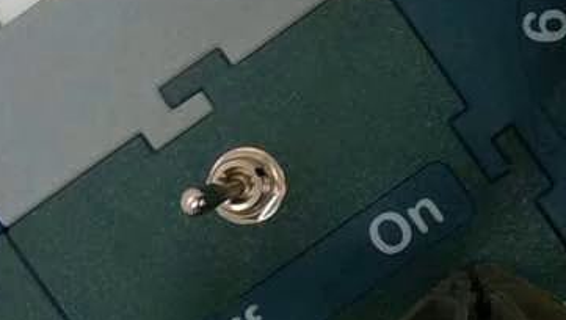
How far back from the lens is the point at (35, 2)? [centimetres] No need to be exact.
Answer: 16 cm
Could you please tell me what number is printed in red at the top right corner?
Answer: The number at the top right corner is partly cut off and looks like a 6 or a 9, but it is printed in white or light grey, not red.
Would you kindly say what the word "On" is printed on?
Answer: A dark blue strip
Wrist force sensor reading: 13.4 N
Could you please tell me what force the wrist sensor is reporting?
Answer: The wrist force sensor is reporting 13.4 N.
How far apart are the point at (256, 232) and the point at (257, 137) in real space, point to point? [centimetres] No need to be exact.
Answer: 2 cm
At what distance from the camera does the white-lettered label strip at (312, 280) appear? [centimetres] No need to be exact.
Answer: 15 cm
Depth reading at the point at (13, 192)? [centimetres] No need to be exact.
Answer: 16 cm
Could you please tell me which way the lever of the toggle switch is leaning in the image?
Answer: To the left
